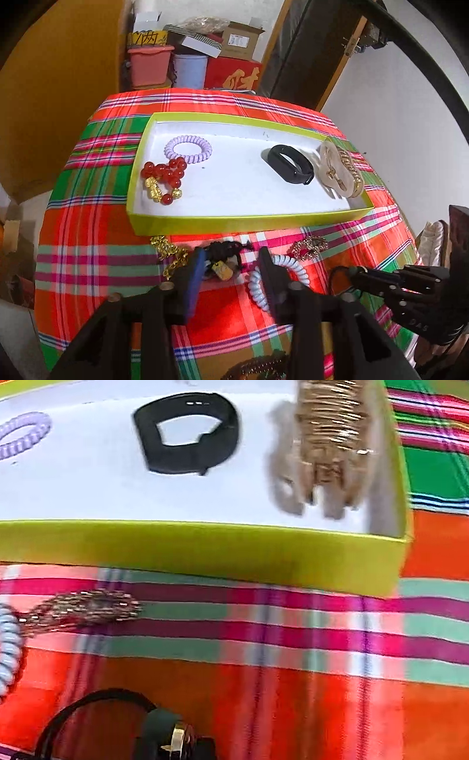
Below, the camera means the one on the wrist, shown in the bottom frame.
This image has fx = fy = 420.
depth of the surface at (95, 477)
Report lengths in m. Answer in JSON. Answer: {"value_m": 0.208}
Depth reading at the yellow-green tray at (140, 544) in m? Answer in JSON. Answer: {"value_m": 0.151}
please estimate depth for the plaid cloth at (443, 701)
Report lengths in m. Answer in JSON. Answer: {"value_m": 0.125}
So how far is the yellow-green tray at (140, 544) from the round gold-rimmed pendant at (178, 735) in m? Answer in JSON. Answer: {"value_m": 0.072}
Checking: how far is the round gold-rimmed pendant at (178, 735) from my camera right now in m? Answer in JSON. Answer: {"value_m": 0.112}
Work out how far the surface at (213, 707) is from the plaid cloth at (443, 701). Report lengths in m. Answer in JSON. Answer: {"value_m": 0.080}
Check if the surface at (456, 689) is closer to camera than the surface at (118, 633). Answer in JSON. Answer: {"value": true}
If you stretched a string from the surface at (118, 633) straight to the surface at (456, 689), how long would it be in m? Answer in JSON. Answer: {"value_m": 0.126}
